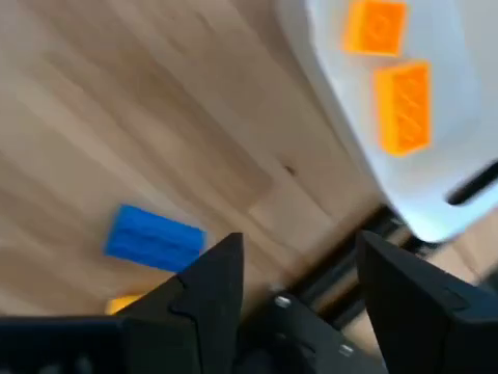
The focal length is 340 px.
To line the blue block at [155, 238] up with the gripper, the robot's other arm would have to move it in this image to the right.
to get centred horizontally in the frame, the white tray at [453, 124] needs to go left.
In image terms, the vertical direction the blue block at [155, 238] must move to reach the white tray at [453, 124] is up.
